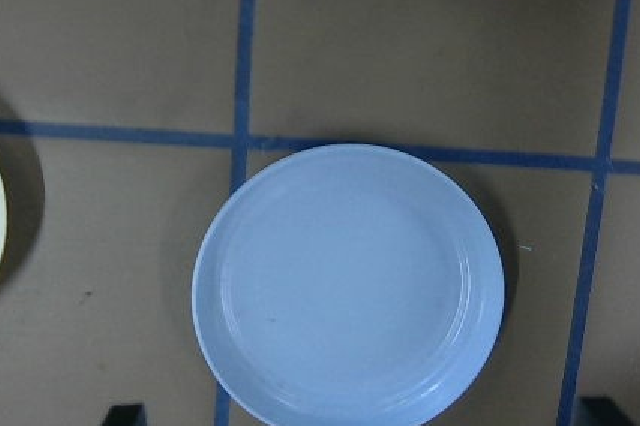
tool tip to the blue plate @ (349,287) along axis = 30.5 centimetres
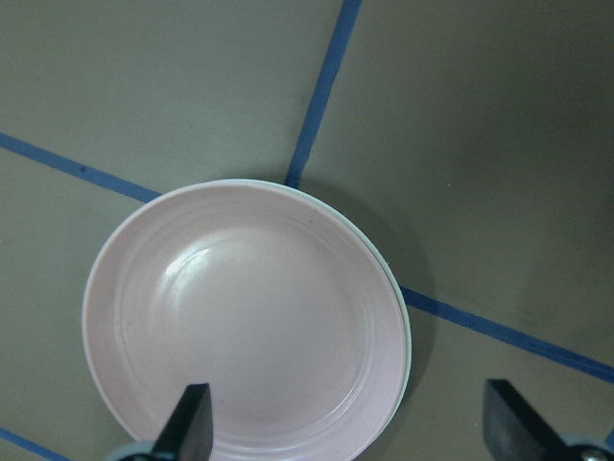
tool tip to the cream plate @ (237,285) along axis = 13.3 centimetres
